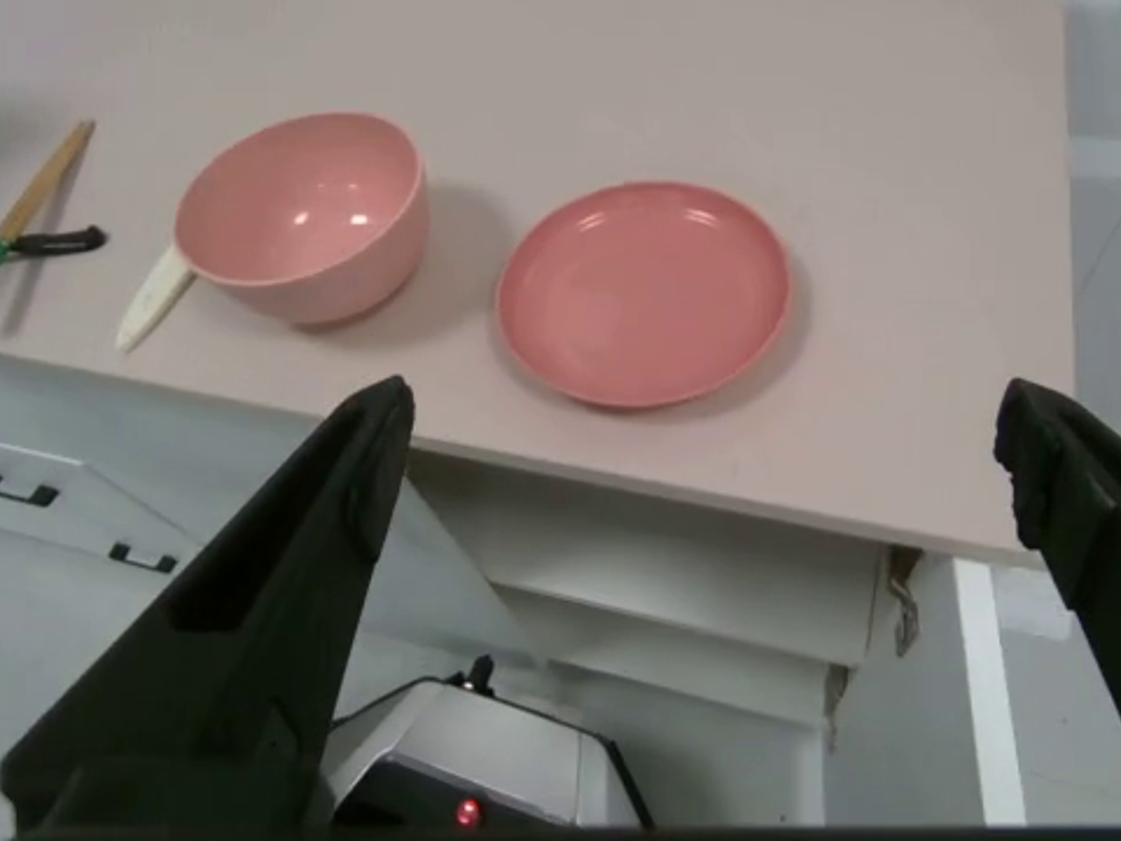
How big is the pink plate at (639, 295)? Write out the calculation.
Actual size ≈ 16.9 cm
Edge pixels: (498, 295), (788, 295)
Apparent size = 788 - 498 = 290 px
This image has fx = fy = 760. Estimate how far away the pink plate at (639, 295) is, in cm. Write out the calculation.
Depth = focal length × actual size / apparent size = 760 × 16.9 / 290 = 44.3 cm
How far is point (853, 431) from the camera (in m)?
0.39
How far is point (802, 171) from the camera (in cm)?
50.4
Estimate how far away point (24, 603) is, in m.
1.27
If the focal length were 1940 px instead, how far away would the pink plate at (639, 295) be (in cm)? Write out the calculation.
Depth = focal length × actual size / apparent size = 1940 × 16.9 / 290 = 113.1 cm
